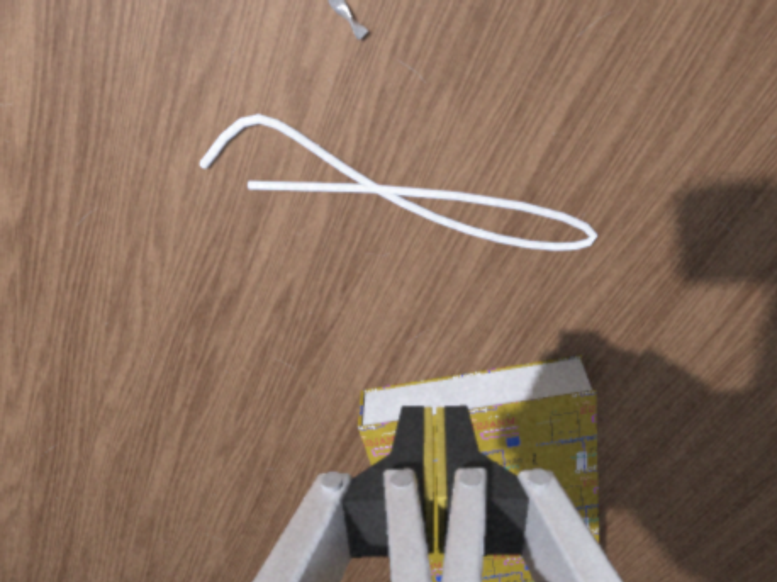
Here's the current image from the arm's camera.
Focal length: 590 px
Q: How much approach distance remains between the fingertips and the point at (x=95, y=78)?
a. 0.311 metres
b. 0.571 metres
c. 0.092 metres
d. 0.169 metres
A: d
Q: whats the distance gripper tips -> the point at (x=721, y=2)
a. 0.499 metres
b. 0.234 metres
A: b
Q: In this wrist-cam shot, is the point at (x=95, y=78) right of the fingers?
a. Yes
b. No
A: b
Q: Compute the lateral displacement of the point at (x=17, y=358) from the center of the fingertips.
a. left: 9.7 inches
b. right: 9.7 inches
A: a
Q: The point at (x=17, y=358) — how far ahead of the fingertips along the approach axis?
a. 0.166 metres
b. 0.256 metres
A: a
